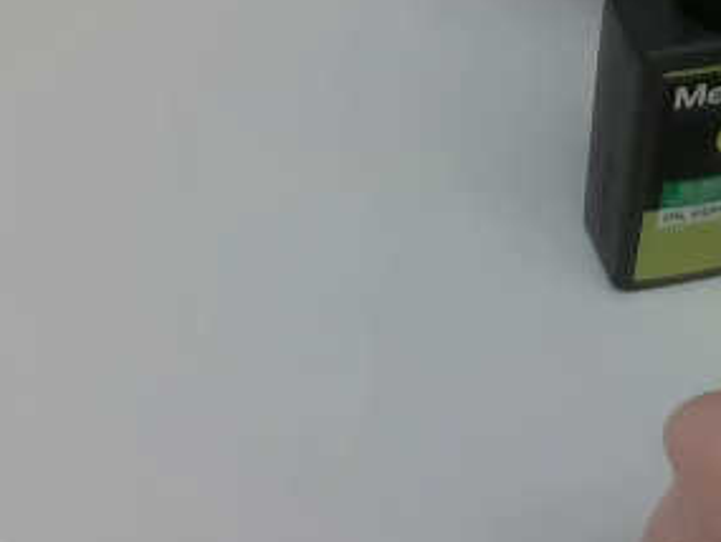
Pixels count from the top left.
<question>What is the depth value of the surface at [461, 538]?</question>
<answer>47.1 cm</answer>
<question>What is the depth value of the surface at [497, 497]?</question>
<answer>47.9 cm</answer>
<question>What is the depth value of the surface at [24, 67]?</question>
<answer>60.8 cm</answer>
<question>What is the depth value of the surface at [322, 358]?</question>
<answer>51.5 cm</answer>
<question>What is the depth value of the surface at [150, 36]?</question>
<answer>61.5 cm</answer>
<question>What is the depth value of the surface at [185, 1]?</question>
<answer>62.6 cm</answer>
